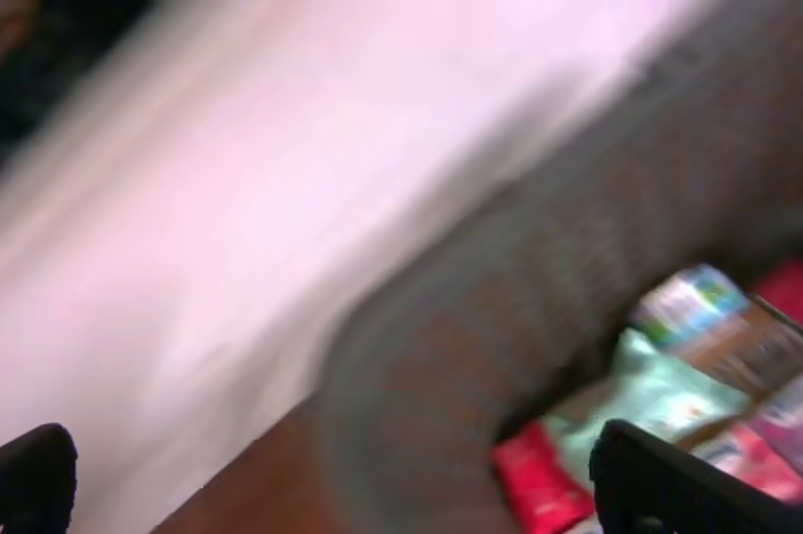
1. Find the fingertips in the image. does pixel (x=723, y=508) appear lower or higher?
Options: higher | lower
lower
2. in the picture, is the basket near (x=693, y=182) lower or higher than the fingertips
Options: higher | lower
higher
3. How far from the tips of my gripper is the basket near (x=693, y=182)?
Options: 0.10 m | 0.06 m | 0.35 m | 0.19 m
0.35 m
